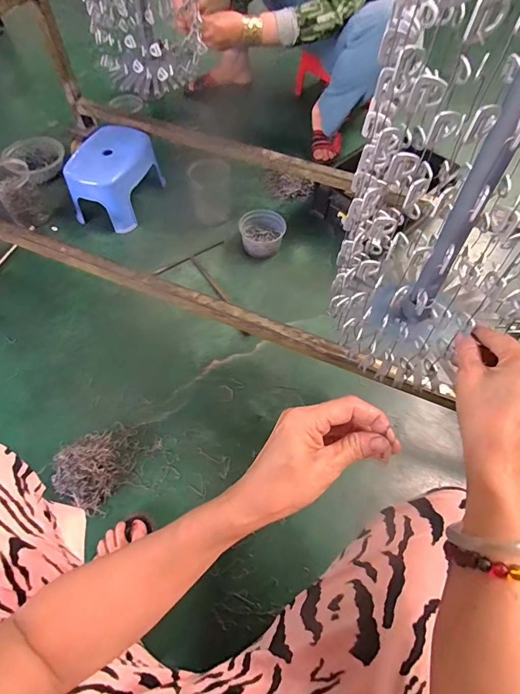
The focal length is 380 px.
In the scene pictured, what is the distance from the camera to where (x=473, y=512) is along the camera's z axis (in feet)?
0.955

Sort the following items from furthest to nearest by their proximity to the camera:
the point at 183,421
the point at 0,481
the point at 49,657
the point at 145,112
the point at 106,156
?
the point at 145,112 → the point at 106,156 → the point at 183,421 → the point at 0,481 → the point at 49,657

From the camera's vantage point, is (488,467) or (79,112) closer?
(488,467)

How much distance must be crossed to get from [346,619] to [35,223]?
1.113m

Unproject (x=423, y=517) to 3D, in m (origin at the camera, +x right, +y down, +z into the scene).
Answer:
(0.182, 0.188, 0.423)

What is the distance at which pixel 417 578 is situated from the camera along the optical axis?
380 mm

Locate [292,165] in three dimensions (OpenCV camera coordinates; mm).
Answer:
(81, -448, 941)

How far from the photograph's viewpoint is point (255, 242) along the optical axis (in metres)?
0.966

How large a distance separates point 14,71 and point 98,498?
1.669 meters

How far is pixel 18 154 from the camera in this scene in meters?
1.099

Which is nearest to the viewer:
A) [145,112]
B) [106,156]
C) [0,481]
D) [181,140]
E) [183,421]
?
[0,481]

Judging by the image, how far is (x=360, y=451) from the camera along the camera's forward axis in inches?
11.19

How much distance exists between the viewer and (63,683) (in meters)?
0.280

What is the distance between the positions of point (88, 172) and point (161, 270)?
1.001ft

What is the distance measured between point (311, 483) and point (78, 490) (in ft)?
1.769

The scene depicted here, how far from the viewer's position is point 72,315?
2.920ft

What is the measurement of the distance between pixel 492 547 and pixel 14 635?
35.1 cm

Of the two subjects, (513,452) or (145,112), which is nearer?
(513,452)

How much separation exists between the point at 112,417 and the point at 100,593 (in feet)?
1.675

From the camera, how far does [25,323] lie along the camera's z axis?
877 millimetres

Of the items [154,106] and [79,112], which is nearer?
[79,112]

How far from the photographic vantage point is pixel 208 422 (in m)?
0.768

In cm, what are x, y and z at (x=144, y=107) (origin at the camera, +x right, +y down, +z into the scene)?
(-39.8, -82.5, 131.6)
